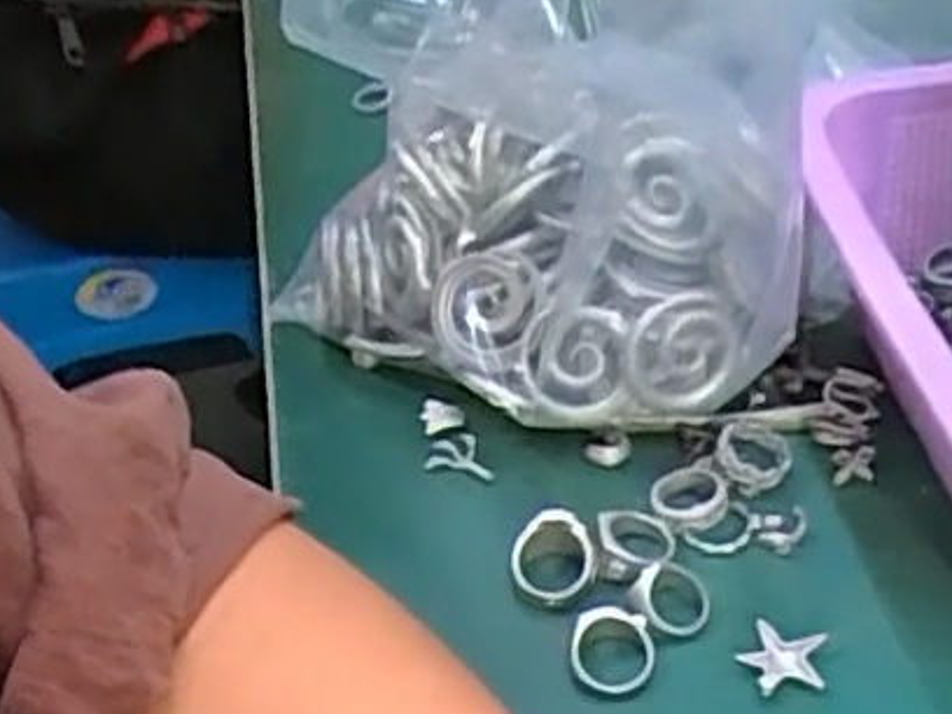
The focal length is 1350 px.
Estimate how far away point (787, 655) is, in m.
0.367
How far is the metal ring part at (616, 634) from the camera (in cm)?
37.2
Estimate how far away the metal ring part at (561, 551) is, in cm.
39.0
